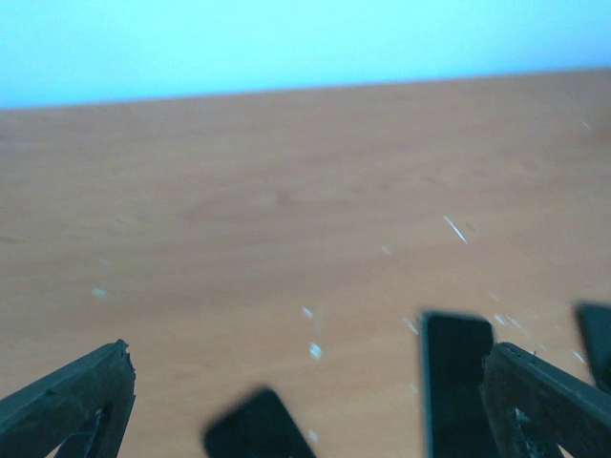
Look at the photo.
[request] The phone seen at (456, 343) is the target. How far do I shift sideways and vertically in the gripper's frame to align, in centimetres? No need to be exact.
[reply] Move 14 cm right and 18 cm down.
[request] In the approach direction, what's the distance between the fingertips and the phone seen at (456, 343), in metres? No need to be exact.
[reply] 0.21 m forward.
